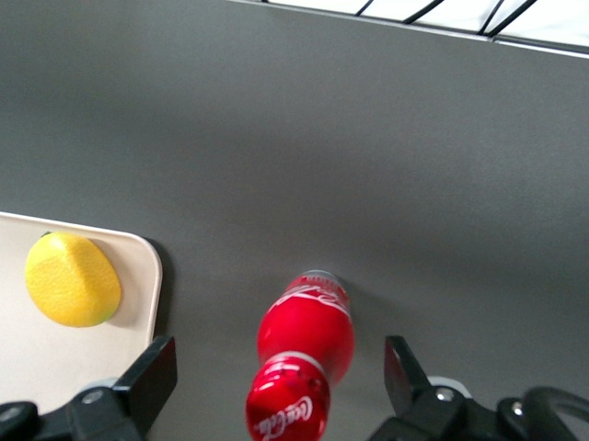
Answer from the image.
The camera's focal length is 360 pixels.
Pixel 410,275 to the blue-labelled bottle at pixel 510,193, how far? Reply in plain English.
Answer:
I'd need a view that shows the blue-labelled bottle, and this one doesn't.
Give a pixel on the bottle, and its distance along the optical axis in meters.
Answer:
303,354, 0.132 meters
